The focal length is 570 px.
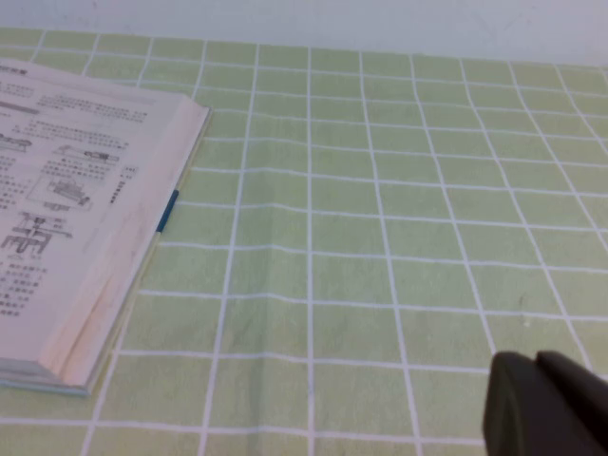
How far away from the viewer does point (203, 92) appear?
0.488 metres

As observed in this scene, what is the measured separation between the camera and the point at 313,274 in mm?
339

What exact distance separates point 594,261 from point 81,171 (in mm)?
333

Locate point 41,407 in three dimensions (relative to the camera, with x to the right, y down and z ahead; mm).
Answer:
(-118, 75, 262)

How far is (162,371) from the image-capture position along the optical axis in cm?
28.1

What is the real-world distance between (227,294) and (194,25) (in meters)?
0.339

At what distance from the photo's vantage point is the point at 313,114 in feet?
1.568

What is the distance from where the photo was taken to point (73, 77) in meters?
0.458

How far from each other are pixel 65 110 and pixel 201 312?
0.685ft

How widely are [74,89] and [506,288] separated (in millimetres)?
344

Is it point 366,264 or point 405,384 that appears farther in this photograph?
point 366,264

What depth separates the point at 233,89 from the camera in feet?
1.630

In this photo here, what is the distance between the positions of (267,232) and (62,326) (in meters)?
0.133

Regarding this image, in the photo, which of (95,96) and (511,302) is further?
(95,96)

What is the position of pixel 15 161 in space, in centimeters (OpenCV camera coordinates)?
(-18.1, -5.0, 36.9)

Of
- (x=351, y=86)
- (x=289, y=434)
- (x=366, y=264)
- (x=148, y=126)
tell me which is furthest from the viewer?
(x=351, y=86)

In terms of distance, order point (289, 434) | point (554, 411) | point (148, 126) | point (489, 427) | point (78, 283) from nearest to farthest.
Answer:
point (554, 411), point (489, 427), point (289, 434), point (78, 283), point (148, 126)

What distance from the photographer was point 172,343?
0.294m

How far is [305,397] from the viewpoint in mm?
277

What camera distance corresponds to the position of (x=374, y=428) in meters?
0.268

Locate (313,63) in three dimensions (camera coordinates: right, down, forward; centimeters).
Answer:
(1.0, -16.7, 54.6)

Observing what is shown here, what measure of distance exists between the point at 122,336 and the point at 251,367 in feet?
0.224

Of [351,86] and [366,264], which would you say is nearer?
[366,264]
